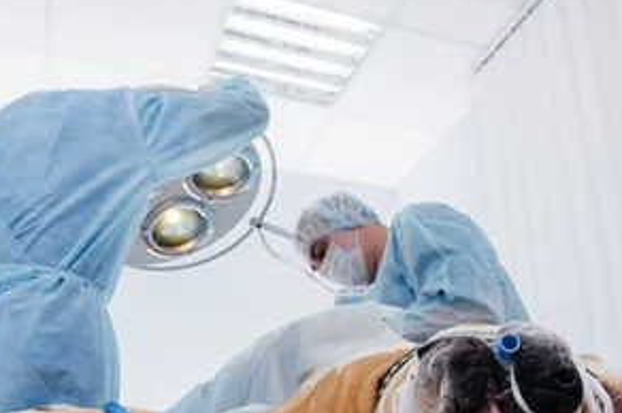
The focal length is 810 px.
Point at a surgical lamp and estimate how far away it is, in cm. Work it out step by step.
Location: (207, 211)
Edge pixels: (126, 265), (275, 160)
Apparent size = sqrt((275 - 126)**2 + (265 - 160)**2) = 182 px
Actual size ~ 40.7 cm
Depth = focal length * actual size / apparent size = 810 * 40.7 / 182 = 181.1 cm
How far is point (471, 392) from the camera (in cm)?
83.8
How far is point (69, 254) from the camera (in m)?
1.35
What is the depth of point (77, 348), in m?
1.28
